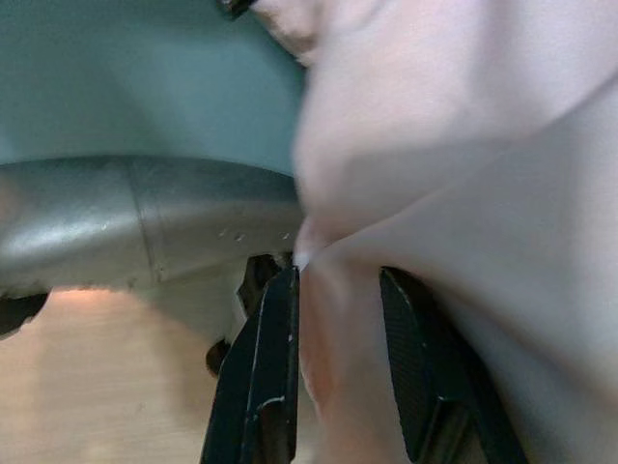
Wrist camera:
Estimate the camera's range to the point at (393,367). Answer in millimeters. -> about 88 mm
So how far away from us is the point at (410,56) in this picture, in millimeters? -> about 101 mm
Range to the point at (261,409), in millimeters? -> about 66 mm
Between the point at (555,307) and the point at (381,355), which is nearer the lens? -> the point at (555,307)
Depth estimate for the point at (566,26), please. Answer in millimeters. -> about 79 mm
40 mm — is the point at (527,229) closer than that to the camera? -> no
